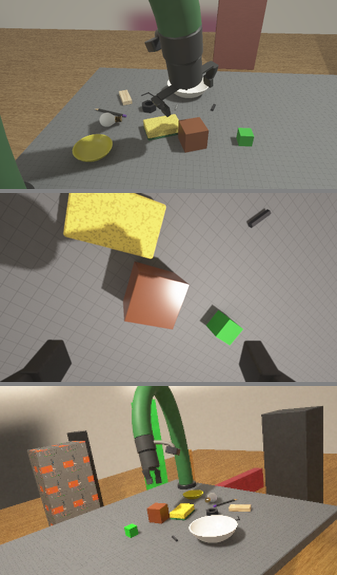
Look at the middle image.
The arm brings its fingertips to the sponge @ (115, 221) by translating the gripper 4.5 cm to the left, 6.2 cm up and 10.7 cm forward.
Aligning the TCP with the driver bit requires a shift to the right.
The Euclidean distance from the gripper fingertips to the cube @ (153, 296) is 7.8 cm.
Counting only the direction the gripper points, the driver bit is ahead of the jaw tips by 17.4 cm.
